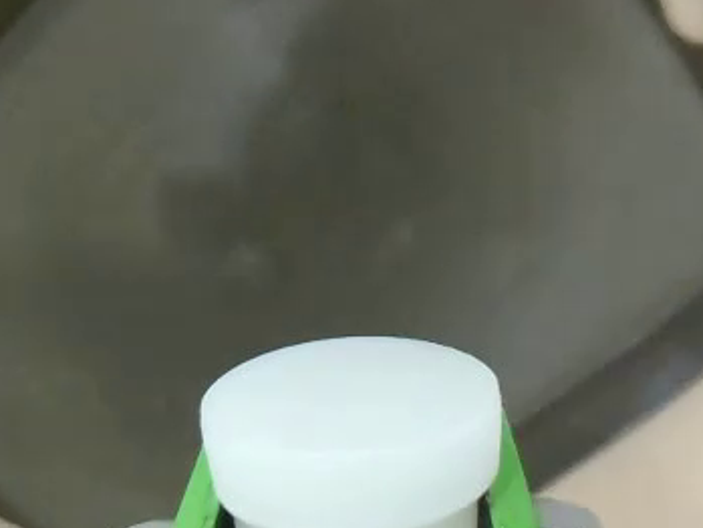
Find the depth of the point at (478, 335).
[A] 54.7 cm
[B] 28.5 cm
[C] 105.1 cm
B

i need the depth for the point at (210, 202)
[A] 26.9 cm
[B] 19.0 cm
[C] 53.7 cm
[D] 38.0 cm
A

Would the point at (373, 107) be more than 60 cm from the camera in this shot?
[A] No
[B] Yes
A

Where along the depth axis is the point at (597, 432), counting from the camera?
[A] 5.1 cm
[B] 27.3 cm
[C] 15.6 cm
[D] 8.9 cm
B

